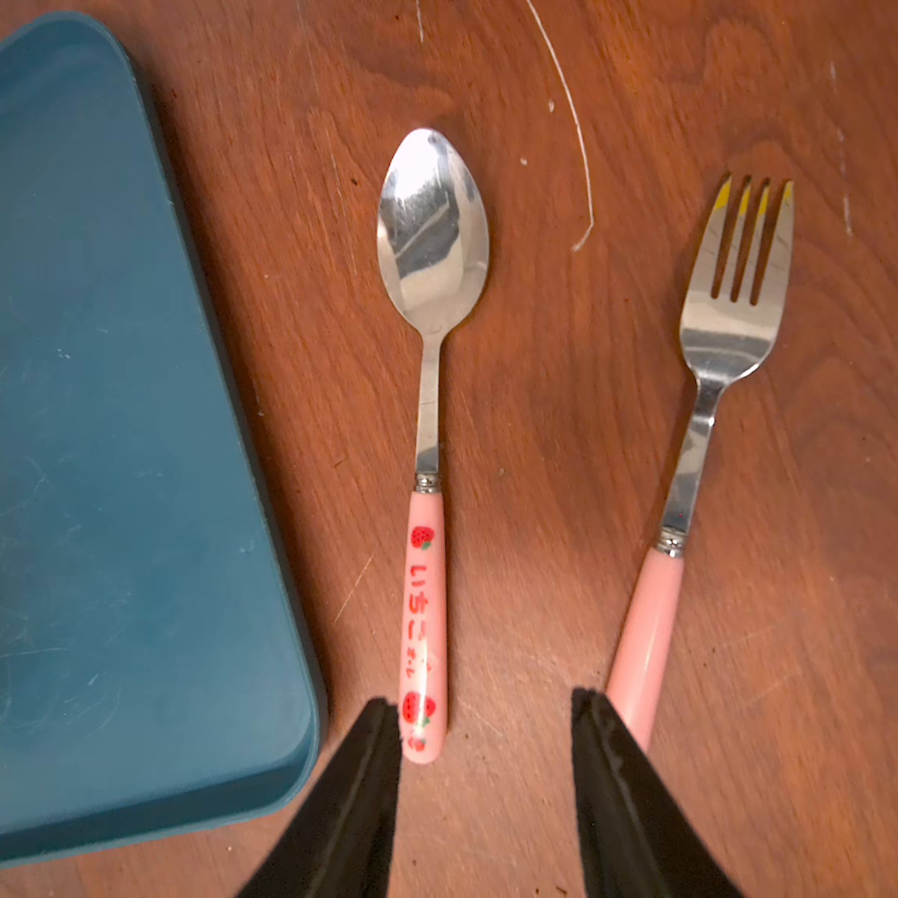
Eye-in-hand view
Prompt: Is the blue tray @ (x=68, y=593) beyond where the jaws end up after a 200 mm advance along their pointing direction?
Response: no

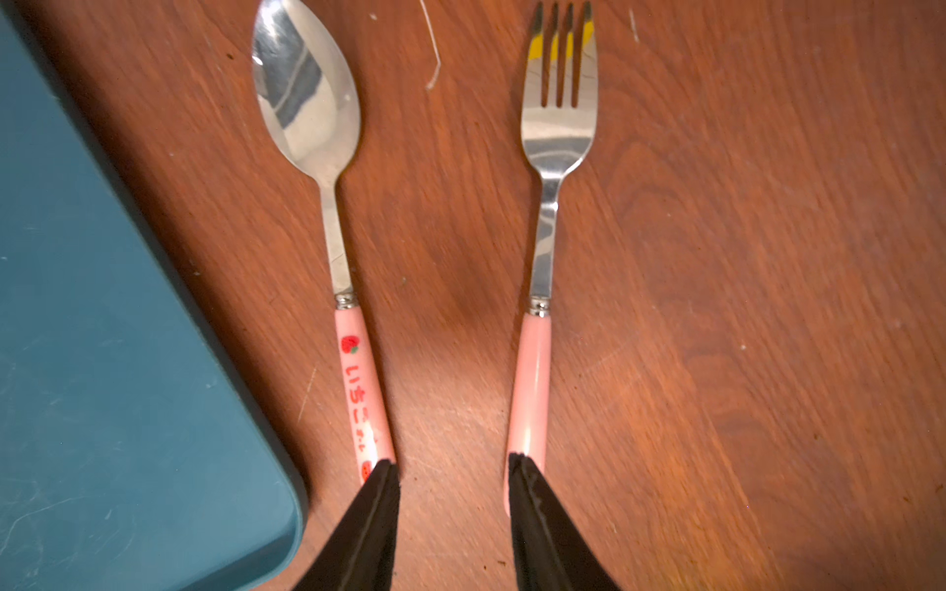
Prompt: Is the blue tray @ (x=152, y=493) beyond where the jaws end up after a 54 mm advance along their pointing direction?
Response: no

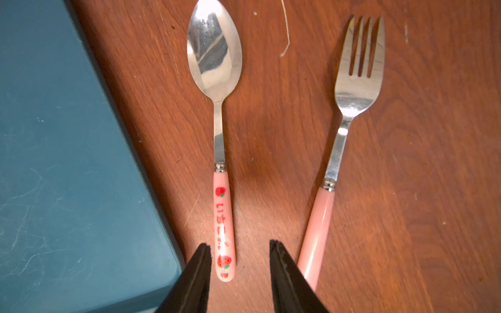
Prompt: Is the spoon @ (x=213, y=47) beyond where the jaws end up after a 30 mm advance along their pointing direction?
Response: yes

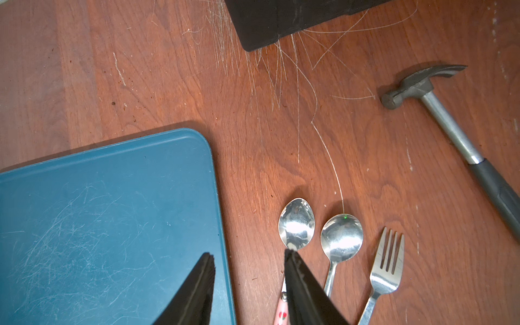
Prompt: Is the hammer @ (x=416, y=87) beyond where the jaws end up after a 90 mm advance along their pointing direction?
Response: yes

